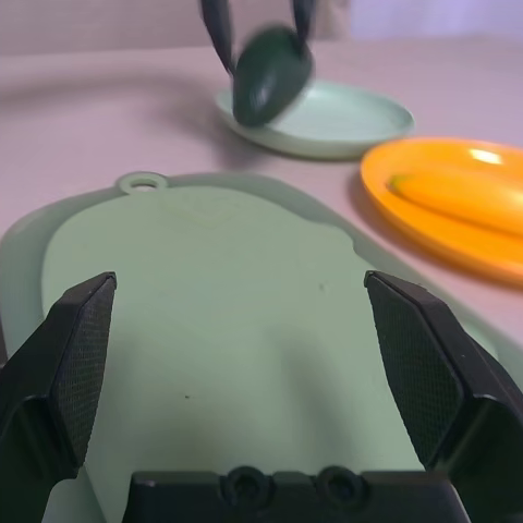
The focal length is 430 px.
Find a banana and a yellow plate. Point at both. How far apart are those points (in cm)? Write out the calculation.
Banana: at (518, 207), depth ≈ 28.2 cm
Yellow plate: at (518, 260), depth ≈ 27.0 cm
Offset across the image ≈ 3.7 cm
Depth offset = 28.2 - 27.0 = 1.2 cm
Total distance = sqrt(offset across the image^2 + depth offset^2) = sqrt(3.7^2 + 1.2^2) = 3.9 cm
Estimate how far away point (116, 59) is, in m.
0.643
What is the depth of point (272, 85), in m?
0.298
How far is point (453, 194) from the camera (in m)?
0.298
